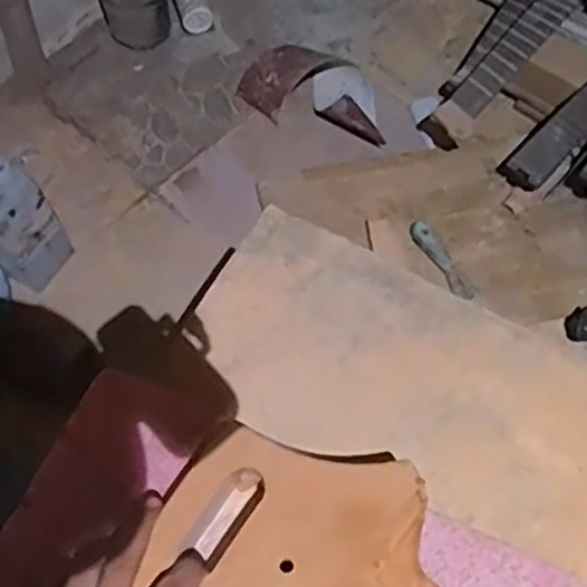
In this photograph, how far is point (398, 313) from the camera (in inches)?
24.31

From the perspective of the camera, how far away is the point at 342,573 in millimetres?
487

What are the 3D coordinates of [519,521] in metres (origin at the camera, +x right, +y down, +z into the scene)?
(0.164, 0.165, 0.550)

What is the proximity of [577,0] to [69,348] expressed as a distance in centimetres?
94.6

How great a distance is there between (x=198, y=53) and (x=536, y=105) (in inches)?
22.49

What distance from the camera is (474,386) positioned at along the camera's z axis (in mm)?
593

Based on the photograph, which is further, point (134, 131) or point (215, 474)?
point (134, 131)

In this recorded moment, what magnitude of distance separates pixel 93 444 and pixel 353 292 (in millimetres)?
234

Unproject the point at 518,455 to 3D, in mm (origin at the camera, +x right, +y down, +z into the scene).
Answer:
(170, 122, 571)

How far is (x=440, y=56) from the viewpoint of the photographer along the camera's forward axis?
126.5cm

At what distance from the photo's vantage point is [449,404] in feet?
1.923

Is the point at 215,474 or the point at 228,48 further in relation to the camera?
the point at 228,48

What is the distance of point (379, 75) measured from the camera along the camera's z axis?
1252mm

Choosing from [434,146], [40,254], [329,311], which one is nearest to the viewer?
[329,311]

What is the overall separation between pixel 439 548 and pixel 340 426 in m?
0.113

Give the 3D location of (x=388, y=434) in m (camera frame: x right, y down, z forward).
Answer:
(0.073, 0.107, 0.579)

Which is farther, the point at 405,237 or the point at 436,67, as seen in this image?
the point at 436,67

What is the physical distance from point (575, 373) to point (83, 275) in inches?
29.04

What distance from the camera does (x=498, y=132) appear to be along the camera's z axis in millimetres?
1219

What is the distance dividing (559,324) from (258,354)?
59.7 cm

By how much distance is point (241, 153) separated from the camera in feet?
3.935

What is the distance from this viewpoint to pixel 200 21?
129.8cm

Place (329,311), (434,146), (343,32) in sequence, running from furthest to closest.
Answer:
(343,32), (434,146), (329,311)
